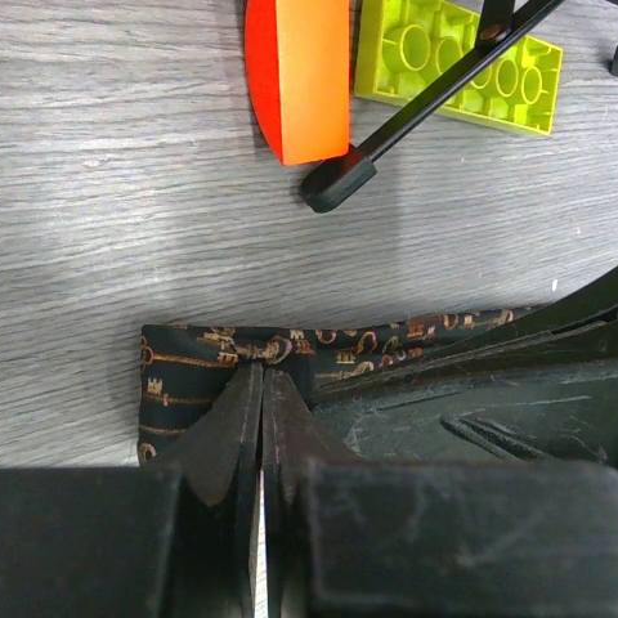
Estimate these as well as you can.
Input: Scanning the picture left to right like English text, which would you reach first, the orange block at x=299, y=77 or the tripod leg at x=419, y=116?
[1] the tripod leg
[2] the orange block
Output: [2] the orange block
Input: From the point of view of a person staring straight into this camera, is the tripod leg at x=419, y=116 toward their right or left?
[1] left
[2] right
Output: [1] left
